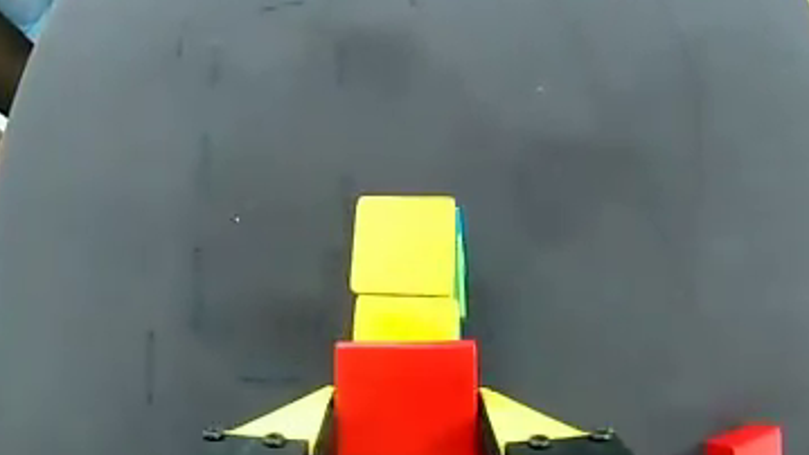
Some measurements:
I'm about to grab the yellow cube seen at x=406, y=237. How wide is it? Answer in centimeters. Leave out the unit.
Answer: 3.2
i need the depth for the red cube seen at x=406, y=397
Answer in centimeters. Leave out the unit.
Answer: 10.2
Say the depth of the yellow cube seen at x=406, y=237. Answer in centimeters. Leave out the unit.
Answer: 14.5
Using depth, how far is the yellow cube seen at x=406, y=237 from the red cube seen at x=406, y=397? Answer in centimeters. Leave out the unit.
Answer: 5.5
